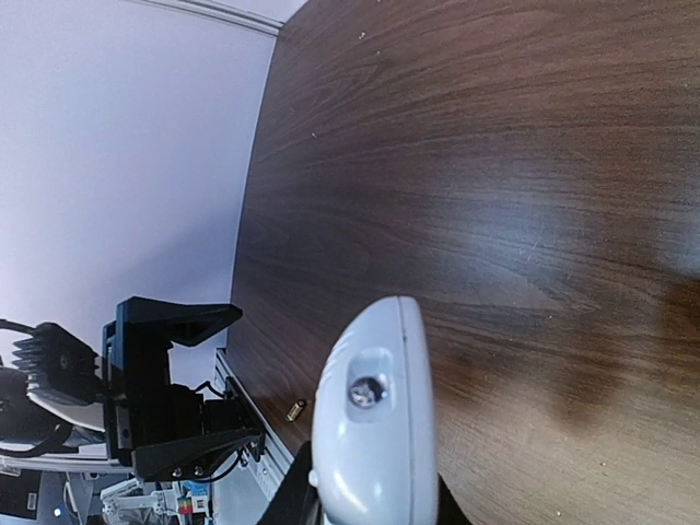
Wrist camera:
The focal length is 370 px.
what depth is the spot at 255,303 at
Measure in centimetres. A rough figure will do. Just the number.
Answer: 58
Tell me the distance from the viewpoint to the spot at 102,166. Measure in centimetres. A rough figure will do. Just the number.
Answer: 57
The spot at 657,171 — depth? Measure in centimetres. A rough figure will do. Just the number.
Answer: 14
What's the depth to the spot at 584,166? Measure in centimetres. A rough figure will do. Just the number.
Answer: 17
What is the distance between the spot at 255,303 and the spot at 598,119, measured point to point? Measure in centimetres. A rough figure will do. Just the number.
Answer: 53
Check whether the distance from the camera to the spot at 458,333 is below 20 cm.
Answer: Nope.
